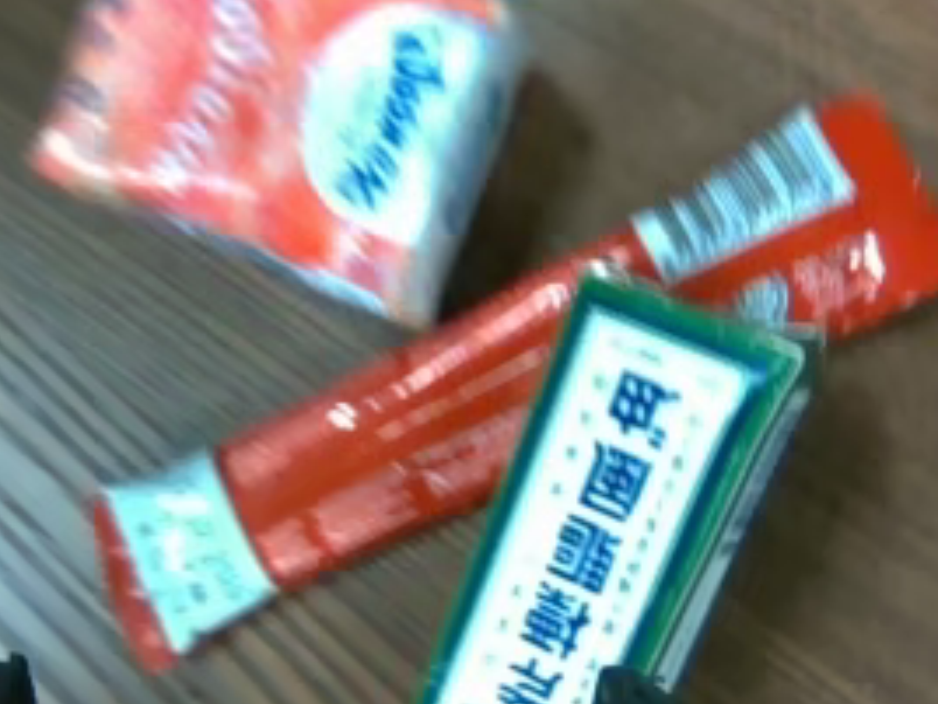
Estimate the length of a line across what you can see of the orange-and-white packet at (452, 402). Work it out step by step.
Physical span ≈ 15.4 cm
Opposite edges: (106, 570), (919, 177)
Span in the image = √((919 - 106)² + (570 - 177)²) = 903 px
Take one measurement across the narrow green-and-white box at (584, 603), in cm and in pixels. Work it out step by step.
Physical span ≈ 3.2 cm
Opposite edges: (475, 560), (693, 646)
Span in the image = √((693 - 475)² + (646 - 560)²) = 234 px
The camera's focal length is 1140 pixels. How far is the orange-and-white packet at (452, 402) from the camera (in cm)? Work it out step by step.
Depth = focal length × physical span / span in the image = 1140 × 15.4 / 903 = 19.4 cm
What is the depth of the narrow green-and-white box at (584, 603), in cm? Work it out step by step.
Depth = focal length × physical span / span in the image = 1140 × 3.2 / 234 = 15.6 cm
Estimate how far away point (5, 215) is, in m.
0.236
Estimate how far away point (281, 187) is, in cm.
18.2
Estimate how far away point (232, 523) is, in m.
0.201
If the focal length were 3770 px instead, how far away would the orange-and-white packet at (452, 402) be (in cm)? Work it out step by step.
Depth = focal length × physical span / span in the image = 3770 × 15.4 / 903 = 64.3 cm
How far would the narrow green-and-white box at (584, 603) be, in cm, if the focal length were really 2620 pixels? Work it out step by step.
Depth = focal length × physical span / span in the image = 2620 × 3.2 / 234 = 35.8 cm
